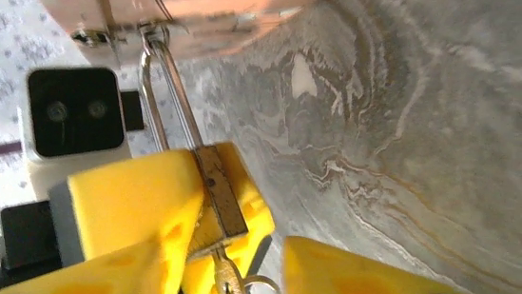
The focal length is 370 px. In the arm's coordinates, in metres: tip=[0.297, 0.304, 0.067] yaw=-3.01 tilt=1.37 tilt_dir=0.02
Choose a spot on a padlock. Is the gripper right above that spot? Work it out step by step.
Padlock: at (220, 189)
Where the gripper would land: (394, 229)
Error right in the picture ≈ -0.010 m
Error up in the picture ≈ 0.013 m
Picture right, in the arm's axes = (cos(yaw), sin(yaw)) = (cos(-3.01), sin(-3.01)) = (-0.991, -0.131)
Picture up, in the arm's axes = (-sin(yaw), cos(yaw)) = (0.131, -0.991)
Move = error right · picture right + error up · picture up = -0.010 · (-0.991, -0.131) + 0.013 · (0.131, -0.991) = (0.012, -0.012) m
Goal = tip + move = (0.297, 0.304) + (0.012, -0.012) = (0.309, 0.292) m
Length of the move = √(0.012² + (-0.012)²) = 0.017 m
Lined up (within 0.02 m)? 0.017 < 0.02, so yes
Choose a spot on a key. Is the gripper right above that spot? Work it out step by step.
Key: at (232, 289)
Where the gripper would land: (394, 229)
Error right in the picture ≈ -0.019 m
Error up in the picture ≈ -0.030 m
Picture right, in the arm's axes = (cos(yaw), sin(yaw)) = (cos(-3.01), sin(-3.01)) = (-0.991, -0.131)
Picture up, in the arm's axes = (-sin(yaw), cos(yaw)) = (0.131, -0.991)
Move = error right · picture right + error up · picture up = -0.019 · (-0.991, -0.131) + (-0.030) · (0.131, -0.991) = (0.015, 0.032) m
Goal = tip + move = (0.297, 0.304) + (0.015, 0.032) = (0.312, 0.336) m
Length of the move = √(0.015² + 0.032²) = 0.035 m
Lined up (within 0.02 m)? 0.035 ≥ 0.02, so no
